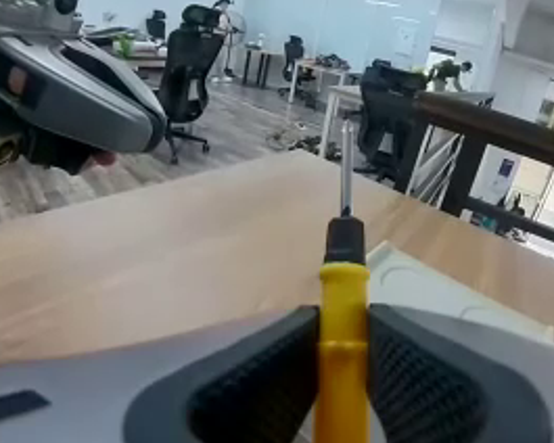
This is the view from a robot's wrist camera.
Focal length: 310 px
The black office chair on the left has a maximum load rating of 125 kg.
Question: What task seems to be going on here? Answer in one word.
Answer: Grasping

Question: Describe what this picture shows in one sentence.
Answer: A gripper with dark textured fingers holds a yellow and black screwdriver upright over a wooden table, with another gripper-like device at the left and office chairs and desks in the background.

Question: What's the length of the vector from the spot at pixel (245, 88) to the screwdriver near (341, 393)? Use m. No need to be exact. Reply in plain English.
Answer: The estimated distance from the screwdriver near (341, 393) to the spot at pixel (245, 88) is 5.9 m.

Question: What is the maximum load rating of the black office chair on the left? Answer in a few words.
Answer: 125 kg

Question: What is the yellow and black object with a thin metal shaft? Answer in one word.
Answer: Screwdriver

